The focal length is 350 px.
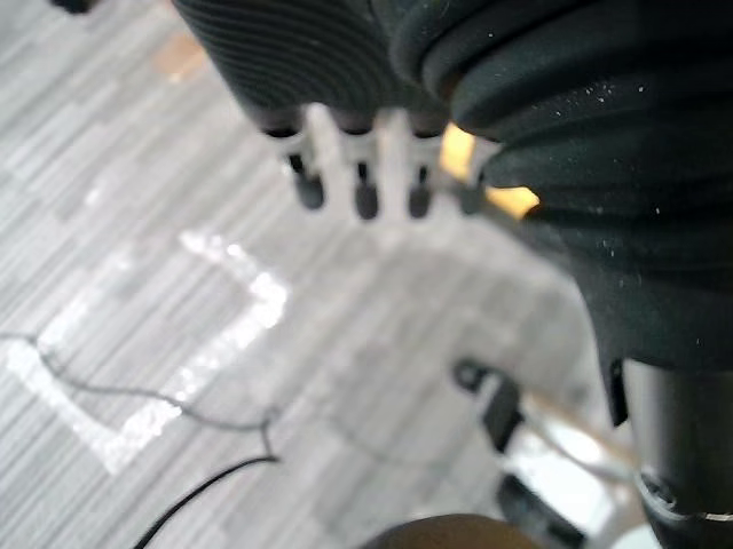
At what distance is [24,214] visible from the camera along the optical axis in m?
0.73

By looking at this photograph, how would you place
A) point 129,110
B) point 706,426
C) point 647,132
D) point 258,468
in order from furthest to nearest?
point 129,110 → point 258,468 → point 706,426 → point 647,132

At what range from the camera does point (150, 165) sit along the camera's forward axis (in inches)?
29.01

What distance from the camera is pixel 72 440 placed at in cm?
57.2

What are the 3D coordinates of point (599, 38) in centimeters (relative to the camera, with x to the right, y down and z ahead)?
(4.2, -4.7, 6.5)

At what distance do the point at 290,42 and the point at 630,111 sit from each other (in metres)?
0.07

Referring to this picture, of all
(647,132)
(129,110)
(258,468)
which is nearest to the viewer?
(647,132)

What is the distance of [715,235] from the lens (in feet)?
0.24

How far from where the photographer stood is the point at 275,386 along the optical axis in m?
0.57

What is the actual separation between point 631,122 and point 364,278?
0.54m

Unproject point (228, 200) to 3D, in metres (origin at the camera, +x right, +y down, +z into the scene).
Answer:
(-0.295, -0.168, 0.685)

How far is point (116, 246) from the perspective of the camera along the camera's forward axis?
0.68 meters

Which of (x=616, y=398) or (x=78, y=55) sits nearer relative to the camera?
(x=616, y=398)

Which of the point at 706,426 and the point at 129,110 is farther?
the point at 129,110

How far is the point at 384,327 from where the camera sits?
1.900 feet

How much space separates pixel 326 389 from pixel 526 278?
37.7 centimetres

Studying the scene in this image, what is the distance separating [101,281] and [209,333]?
0.25 m

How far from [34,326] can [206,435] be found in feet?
1.35

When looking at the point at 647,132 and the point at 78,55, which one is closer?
the point at 647,132

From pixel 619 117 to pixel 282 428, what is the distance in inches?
22.87

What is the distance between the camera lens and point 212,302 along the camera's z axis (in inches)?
24.66

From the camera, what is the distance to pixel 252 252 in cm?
64.8

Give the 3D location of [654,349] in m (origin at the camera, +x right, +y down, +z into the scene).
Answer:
(0.076, 0.018, 0.096)
